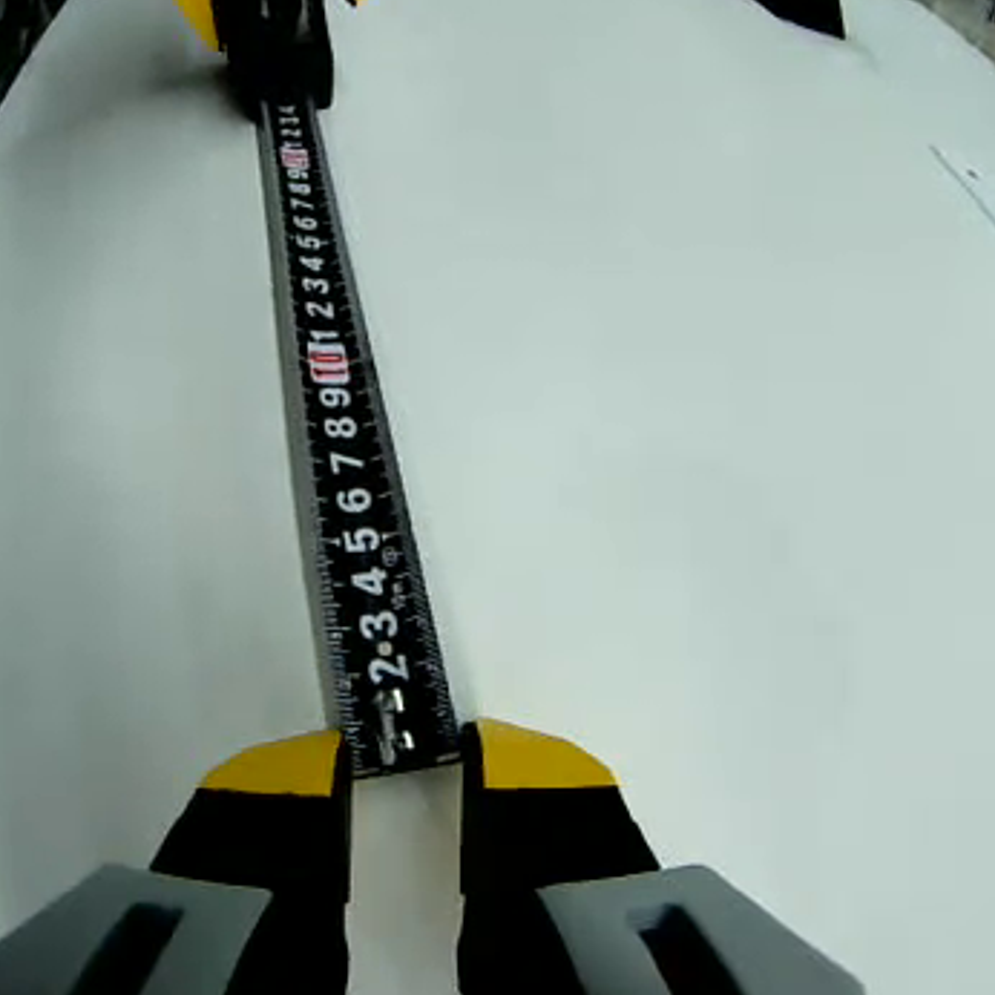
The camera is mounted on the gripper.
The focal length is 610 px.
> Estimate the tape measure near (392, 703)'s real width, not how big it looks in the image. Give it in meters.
0.024 m
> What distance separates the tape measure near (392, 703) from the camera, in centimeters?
11.7 cm
